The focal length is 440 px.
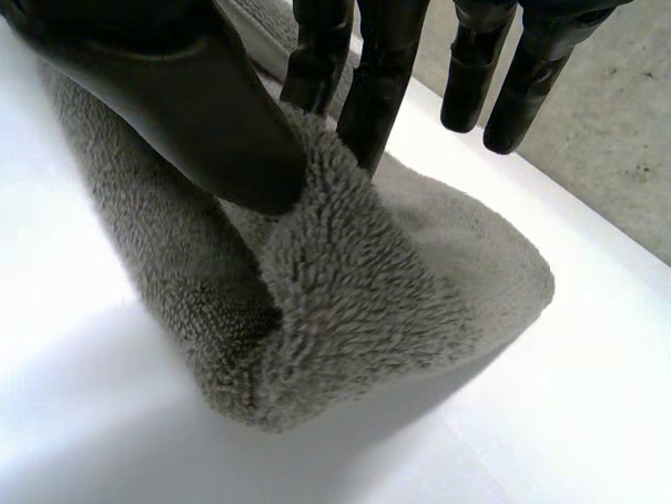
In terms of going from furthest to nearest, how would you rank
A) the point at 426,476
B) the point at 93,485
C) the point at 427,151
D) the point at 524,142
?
1. the point at 524,142
2. the point at 427,151
3. the point at 426,476
4. the point at 93,485

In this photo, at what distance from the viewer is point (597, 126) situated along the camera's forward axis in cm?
58.6

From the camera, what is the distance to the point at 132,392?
130 mm

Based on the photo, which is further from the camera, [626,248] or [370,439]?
[626,248]

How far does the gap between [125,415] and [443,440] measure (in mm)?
112

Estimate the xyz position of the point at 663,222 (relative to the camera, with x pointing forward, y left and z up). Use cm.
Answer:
(55.5, -42.1, 3.8)

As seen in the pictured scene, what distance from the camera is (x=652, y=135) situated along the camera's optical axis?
54.8 centimetres

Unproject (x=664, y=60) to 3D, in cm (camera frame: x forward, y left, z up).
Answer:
(52.7, -40.4, 23.5)

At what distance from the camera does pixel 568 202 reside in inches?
22.38

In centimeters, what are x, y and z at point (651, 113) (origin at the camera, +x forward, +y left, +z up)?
(54.5, -40.0, 17.5)

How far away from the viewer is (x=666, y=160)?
0.54 metres

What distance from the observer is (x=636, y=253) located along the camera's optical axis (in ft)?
1.74

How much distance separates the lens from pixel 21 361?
123 millimetres

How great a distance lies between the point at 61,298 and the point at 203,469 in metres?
0.07

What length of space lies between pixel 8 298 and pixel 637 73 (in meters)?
0.68

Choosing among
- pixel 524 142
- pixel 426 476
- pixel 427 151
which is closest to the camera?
pixel 426 476

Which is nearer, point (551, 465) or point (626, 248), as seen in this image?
point (551, 465)

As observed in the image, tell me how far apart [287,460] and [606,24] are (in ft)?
2.19

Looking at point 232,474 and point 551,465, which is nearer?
point 232,474

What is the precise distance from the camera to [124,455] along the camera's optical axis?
119 mm

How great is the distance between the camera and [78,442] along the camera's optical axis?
11.7 cm

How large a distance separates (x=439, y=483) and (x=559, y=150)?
1.941ft

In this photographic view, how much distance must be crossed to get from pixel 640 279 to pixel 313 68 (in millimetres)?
457
